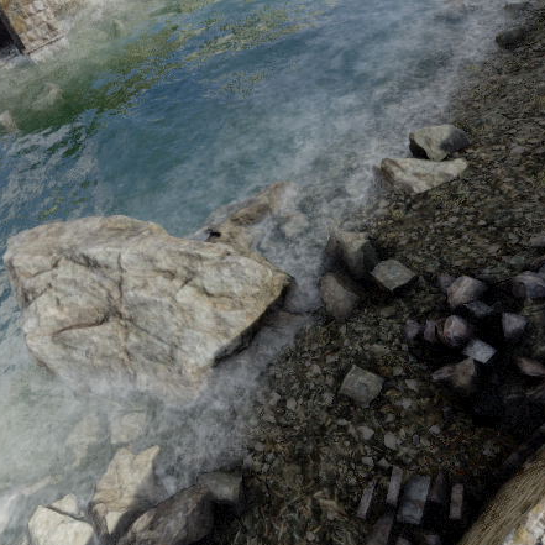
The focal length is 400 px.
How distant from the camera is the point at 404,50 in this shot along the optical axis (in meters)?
15.7

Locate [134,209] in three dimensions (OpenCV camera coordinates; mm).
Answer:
(-5304, -2406, 14476)

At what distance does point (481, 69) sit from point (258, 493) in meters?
13.5

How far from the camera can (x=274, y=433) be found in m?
7.76

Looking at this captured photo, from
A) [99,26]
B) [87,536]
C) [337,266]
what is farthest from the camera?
[99,26]

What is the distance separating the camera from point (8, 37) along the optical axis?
20729 millimetres

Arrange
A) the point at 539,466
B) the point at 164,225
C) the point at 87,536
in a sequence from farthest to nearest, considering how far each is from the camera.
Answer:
1. the point at 164,225
2. the point at 87,536
3. the point at 539,466

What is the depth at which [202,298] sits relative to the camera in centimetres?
860

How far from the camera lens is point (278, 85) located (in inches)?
680

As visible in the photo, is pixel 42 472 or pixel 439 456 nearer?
pixel 439 456

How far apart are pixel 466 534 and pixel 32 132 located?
20.9m

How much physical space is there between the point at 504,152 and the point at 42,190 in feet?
53.0

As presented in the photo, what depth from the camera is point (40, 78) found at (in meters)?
19.4

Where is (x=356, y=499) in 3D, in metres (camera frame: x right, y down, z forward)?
(1.30, 3.64, 6.61)

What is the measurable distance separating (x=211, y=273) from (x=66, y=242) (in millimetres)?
4074

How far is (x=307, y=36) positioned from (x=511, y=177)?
13318 millimetres

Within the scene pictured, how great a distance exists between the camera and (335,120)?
14408mm

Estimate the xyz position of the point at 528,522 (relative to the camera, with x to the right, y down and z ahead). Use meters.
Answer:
(2.30, 2.27, 3.95)

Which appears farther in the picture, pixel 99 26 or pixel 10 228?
pixel 99 26

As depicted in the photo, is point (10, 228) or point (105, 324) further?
point (10, 228)

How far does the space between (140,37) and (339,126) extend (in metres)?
13.8

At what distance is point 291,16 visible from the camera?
774 inches

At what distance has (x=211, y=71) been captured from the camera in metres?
18.7
